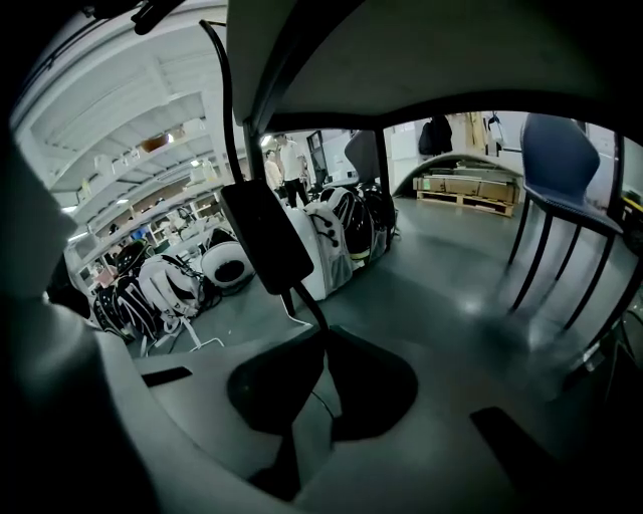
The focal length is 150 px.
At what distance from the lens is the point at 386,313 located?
0.549 meters

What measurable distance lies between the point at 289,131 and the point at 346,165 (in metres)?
4.463

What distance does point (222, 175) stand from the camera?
101.7 cm

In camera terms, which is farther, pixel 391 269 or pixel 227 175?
pixel 227 175

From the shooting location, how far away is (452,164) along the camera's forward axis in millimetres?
1368

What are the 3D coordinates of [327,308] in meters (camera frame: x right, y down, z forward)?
(0.009, 0.247, 0.644)

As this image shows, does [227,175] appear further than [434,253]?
Yes

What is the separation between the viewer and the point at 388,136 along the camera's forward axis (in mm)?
2347

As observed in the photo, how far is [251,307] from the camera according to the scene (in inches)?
30.14

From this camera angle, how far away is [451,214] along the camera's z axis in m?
1.190

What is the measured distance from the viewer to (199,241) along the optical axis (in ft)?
3.667

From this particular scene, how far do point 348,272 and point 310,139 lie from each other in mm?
6212

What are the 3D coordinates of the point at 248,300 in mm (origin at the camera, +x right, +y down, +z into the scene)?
(-451, 286, 824)

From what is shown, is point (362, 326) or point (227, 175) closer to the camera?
point (362, 326)

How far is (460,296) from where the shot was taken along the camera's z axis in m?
0.499

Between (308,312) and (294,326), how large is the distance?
87 millimetres

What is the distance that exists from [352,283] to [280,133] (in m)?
0.679

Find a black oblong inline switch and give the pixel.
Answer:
(266,236)
